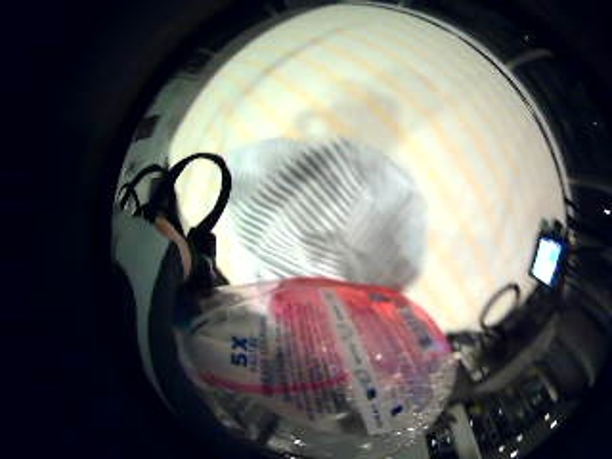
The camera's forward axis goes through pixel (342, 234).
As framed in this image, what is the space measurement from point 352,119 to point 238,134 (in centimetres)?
21.1

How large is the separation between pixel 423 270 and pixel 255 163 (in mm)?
335

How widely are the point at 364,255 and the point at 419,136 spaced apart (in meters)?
0.22

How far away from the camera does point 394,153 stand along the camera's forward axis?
0.634 feet

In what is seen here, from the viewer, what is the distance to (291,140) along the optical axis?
0.19m

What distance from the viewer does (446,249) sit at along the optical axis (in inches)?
8.39

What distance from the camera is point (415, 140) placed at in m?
0.19

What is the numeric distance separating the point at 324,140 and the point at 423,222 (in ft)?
0.65

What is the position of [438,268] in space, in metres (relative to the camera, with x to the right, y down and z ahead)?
(0.171, 0.061, 0.222)

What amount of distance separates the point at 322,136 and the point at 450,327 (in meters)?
0.45

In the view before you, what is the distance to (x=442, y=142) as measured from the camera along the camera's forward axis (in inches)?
7.00

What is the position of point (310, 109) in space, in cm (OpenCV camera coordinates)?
(-4.9, -19.5, 17.6)

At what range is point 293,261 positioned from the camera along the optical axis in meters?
0.25

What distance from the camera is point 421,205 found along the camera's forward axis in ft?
0.68

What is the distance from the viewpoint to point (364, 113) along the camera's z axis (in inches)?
6.95

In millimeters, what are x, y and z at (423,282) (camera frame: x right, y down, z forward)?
(146, 86, 231)

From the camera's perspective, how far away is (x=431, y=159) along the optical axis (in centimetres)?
18.9

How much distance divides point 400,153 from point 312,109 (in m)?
0.15
